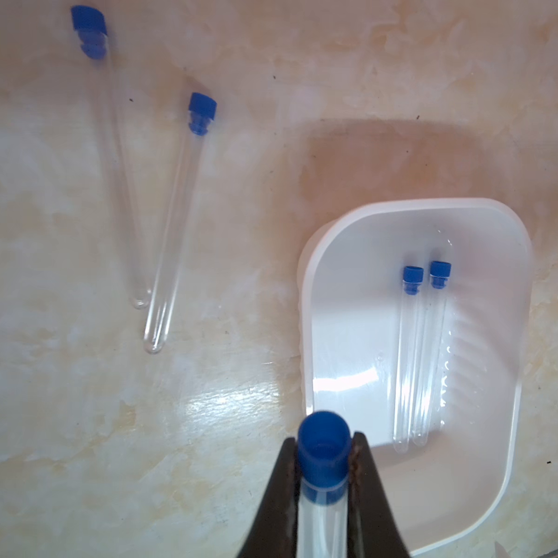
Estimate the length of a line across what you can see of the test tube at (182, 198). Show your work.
Actual size ≈ 16.5 cm
Opposite edges: (150, 353), (204, 94)
Size in the image = √((204 − 150)² + (353 − 94)²) = 265 px
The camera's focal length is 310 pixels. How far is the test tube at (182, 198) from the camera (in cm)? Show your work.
Distance = focal length × actual size ÷ size in the image = 310 × 16.5 ÷ 265 = 19.3 cm
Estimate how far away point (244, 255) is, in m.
0.225
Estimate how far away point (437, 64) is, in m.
0.237
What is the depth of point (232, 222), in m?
0.219
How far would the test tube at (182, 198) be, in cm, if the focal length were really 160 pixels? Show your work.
Distance = focal length × actual size ÷ size in the image = 160 × 16.5 ÷ 265 = 10.0 cm
